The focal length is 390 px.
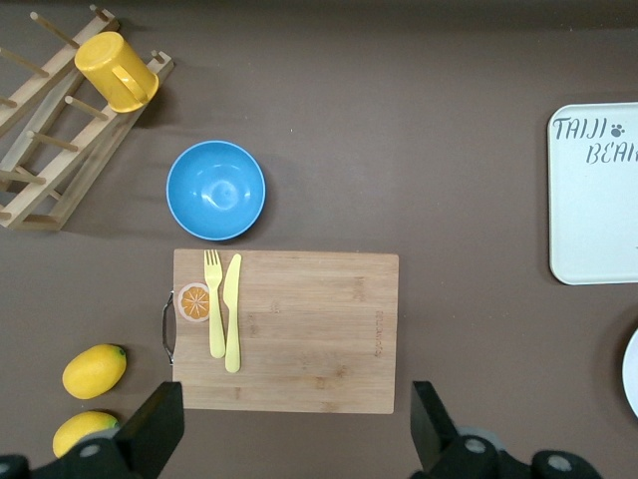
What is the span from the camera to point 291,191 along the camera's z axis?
0.576 metres

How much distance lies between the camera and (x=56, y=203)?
22.61 inches

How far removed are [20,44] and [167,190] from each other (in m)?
0.331

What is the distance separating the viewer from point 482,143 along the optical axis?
574mm

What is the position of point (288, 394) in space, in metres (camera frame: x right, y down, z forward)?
(-0.050, 0.222, 0.569)

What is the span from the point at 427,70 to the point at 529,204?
0.252 m

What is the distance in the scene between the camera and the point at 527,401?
1.914 ft

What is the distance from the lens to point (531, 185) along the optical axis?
22.65 inches

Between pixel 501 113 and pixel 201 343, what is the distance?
0.561m

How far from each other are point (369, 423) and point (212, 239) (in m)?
0.360

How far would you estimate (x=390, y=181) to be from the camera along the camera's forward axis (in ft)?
1.888

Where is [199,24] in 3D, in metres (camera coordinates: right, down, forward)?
(-0.182, -0.326, 0.569)

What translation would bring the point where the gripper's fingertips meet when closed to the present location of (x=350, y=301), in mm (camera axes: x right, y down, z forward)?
(51, 22, 401)

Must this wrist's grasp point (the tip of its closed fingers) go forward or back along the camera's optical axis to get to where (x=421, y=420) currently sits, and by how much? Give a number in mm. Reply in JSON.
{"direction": "back", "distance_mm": 31}

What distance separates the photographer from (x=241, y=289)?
565mm

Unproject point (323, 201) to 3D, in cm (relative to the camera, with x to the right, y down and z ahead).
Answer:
(0.2, -6.4, 57.6)

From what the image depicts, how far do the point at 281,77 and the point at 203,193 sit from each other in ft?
0.677

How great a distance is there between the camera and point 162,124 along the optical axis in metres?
0.573

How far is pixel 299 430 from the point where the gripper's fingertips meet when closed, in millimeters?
475

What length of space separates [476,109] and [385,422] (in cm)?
49.0

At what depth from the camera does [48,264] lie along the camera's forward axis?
1.900 ft

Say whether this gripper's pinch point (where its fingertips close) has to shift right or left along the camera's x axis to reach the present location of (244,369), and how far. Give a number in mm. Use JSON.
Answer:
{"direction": "left", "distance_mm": 104}
